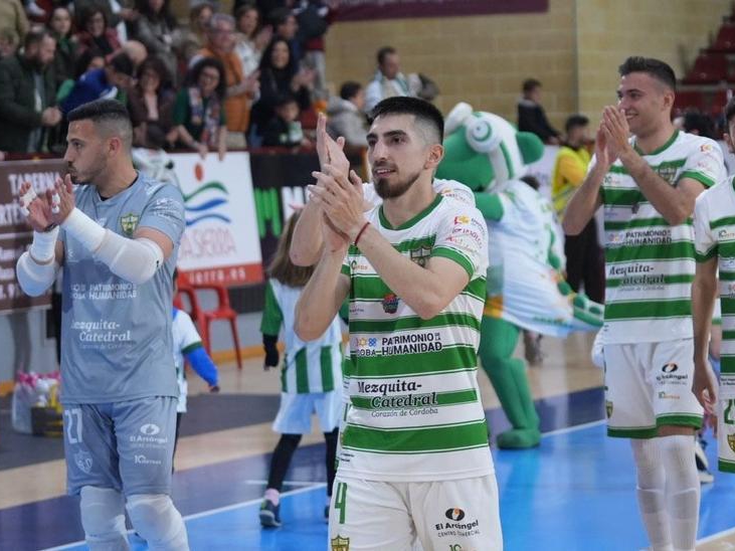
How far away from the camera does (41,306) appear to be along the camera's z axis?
14078 millimetres

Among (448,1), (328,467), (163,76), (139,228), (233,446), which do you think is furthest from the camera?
(448,1)

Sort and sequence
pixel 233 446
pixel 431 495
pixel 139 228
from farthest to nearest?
1. pixel 233 446
2. pixel 139 228
3. pixel 431 495

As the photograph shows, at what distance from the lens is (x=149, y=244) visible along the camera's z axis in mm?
6019

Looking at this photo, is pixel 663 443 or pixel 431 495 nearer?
pixel 431 495

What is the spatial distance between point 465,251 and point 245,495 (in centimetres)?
500

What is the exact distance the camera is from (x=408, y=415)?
15.6ft

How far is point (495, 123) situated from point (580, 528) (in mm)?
3278

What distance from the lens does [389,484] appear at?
4750 millimetres

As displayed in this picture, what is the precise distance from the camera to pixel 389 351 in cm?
480

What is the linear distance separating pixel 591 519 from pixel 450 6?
14489 millimetres

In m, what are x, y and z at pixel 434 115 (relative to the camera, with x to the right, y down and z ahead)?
(0.20, -0.47, 4.86)

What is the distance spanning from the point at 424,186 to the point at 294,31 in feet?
44.5

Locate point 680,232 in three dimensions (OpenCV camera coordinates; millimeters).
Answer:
(1323, -181, 7041)

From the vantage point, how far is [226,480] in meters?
9.97

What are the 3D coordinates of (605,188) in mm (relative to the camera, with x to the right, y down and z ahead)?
(1034, -377, 7221)

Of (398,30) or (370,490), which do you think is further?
(398,30)

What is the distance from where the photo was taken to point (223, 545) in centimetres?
810

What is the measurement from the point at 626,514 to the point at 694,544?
172cm

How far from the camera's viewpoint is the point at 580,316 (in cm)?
1214

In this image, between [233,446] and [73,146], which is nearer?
[73,146]

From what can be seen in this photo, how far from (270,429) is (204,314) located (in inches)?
135

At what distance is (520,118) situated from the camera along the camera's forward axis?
806 inches
